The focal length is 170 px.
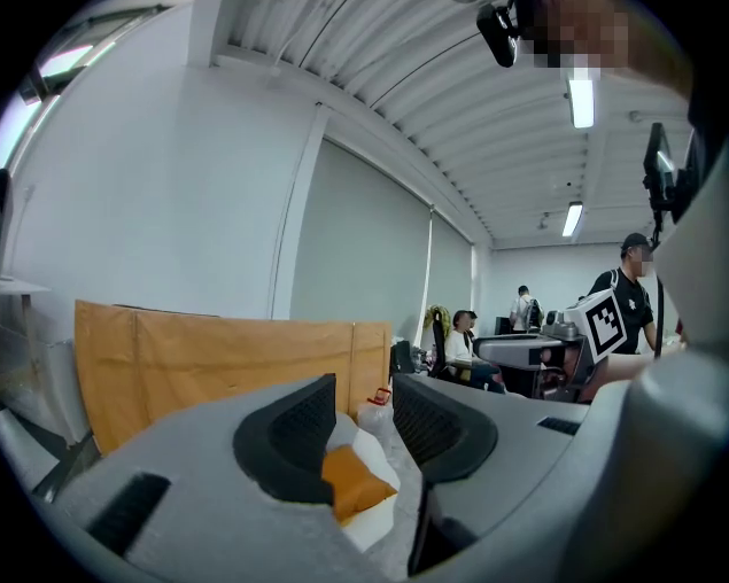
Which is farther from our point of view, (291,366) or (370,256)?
(370,256)

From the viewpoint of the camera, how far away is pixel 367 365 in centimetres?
124.9

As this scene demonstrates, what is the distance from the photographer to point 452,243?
263.1cm

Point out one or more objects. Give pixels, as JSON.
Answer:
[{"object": "cushion", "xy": [354, 483]}]

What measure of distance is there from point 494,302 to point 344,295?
368.0cm

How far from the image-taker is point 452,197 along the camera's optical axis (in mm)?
2157

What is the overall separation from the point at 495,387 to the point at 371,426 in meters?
1.29

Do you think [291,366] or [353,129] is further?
[353,129]

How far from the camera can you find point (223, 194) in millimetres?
694

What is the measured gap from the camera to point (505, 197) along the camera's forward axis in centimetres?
198.4

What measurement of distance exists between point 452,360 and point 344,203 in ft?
5.96

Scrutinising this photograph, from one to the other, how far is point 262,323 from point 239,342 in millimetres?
151

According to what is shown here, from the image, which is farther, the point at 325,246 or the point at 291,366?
the point at 325,246

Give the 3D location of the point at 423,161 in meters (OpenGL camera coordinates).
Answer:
(0.667, 1.484, -1.639)

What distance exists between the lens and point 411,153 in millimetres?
1515

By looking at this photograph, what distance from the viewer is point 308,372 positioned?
958 millimetres

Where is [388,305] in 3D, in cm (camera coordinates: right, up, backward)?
(24.2, -14.4, -172.2)

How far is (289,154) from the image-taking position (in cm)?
89.7
